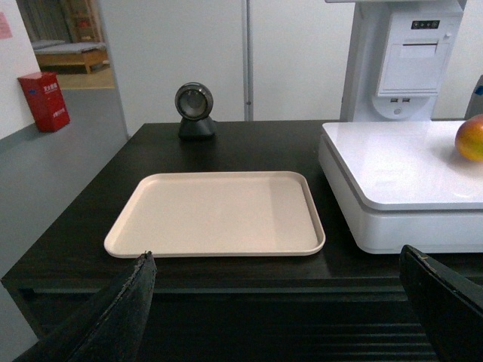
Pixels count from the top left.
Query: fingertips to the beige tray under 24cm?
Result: No
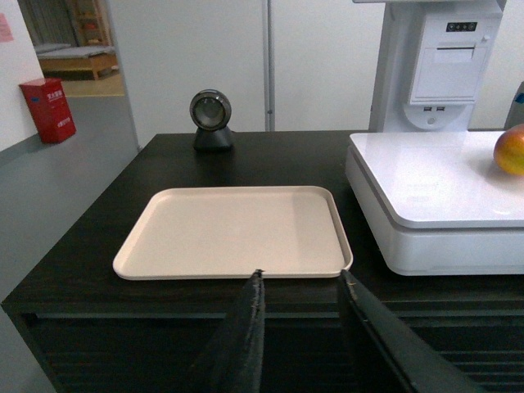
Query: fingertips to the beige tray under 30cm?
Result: No
